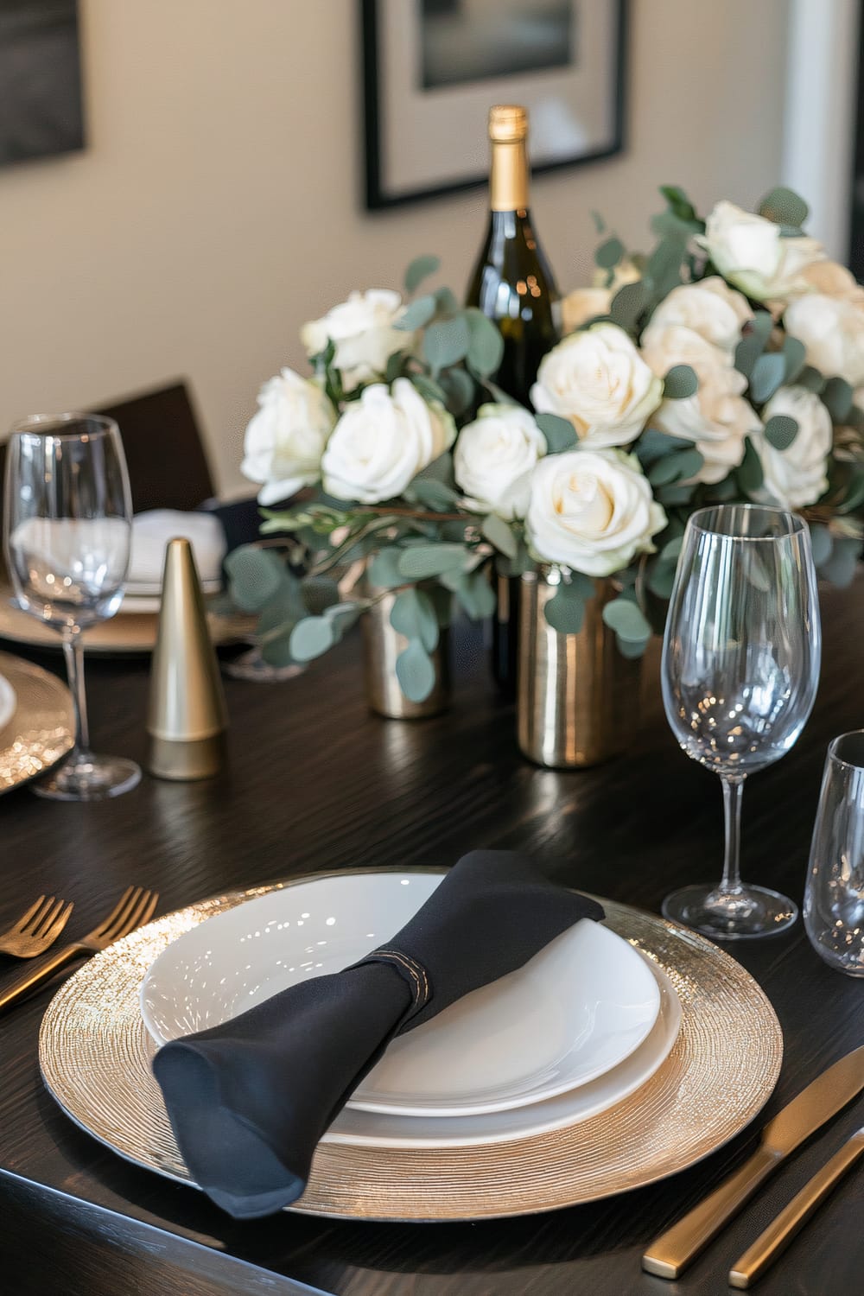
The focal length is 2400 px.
How much jaw opening does the brass cone ornament at (186,679) require?
=> approximately 0.037 meters
In the real world, how long is the gold charger plate at (469,1176)?
=> approximately 0.293 meters
Say which is physically larger, the clear wine glass at (740,679) or the wine bottle at (514,318).
=> the wine bottle
